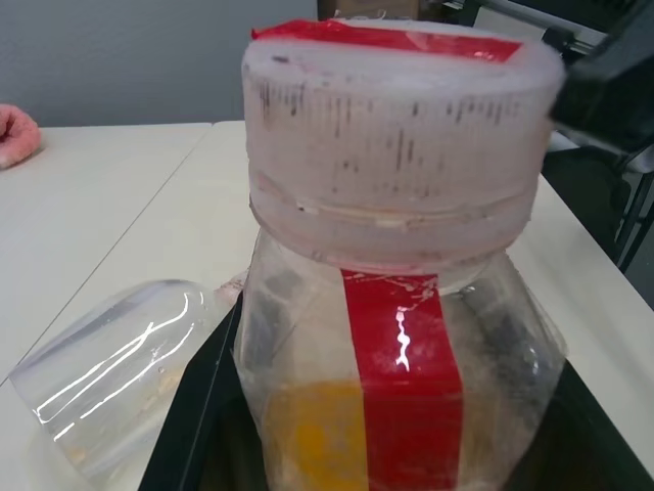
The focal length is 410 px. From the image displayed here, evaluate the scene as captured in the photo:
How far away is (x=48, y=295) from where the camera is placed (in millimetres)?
293

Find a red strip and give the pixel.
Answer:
(401, 380)

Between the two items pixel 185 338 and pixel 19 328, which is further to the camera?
pixel 19 328

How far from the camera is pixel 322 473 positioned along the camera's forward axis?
0.195ft

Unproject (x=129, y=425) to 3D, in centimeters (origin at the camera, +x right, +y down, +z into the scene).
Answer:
(-9.3, 8.4, 18.8)

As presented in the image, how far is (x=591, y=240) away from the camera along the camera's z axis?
12.16 inches

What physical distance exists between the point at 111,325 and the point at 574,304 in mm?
266

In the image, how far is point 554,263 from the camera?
28.8cm

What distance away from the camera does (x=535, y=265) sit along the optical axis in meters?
0.288

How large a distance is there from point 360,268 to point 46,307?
303mm

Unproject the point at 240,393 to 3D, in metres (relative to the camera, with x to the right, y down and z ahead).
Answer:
(-0.013, 0.022, 0.061)

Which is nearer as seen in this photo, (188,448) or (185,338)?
(188,448)

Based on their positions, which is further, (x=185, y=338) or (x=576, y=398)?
(x=185, y=338)

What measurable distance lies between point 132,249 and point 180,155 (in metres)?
0.188

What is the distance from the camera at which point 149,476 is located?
5.3cm

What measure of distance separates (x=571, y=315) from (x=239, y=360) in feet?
0.809

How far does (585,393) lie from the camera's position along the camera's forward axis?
6.4 centimetres

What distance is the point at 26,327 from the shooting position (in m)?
0.267

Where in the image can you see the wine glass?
(113,353)
